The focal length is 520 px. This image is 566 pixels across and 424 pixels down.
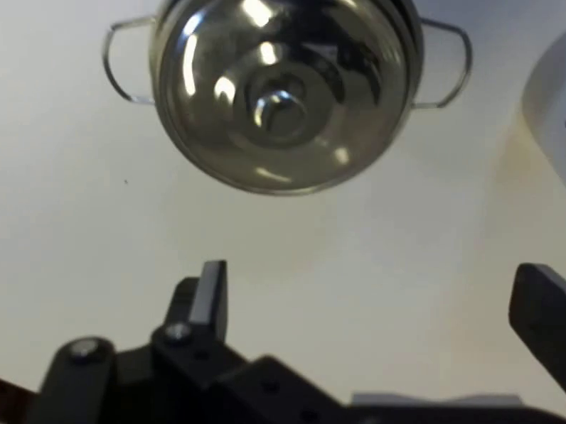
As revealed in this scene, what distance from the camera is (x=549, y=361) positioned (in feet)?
0.466

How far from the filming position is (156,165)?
0.976 ft

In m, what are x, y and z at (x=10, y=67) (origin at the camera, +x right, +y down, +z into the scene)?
(-0.137, -0.073, 0.261)

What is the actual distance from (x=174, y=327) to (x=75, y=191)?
0.223m

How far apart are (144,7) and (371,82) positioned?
12.2 centimetres

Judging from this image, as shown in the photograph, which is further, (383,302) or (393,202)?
(383,302)

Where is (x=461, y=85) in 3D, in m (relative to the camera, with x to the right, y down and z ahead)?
(0.088, -0.062, 0.261)

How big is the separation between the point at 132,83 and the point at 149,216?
8.9cm

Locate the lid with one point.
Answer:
(339,133)

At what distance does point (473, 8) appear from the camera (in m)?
0.237

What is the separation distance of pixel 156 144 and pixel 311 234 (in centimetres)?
10.9

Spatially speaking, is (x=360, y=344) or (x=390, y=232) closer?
(x=390, y=232)

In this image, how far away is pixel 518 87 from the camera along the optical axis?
0.855ft

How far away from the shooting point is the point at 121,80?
0.264 m

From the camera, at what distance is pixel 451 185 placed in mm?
301

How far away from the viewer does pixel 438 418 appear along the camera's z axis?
0.093 metres

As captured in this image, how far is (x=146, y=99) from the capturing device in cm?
27.0

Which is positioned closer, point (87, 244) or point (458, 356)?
point (87, 244)
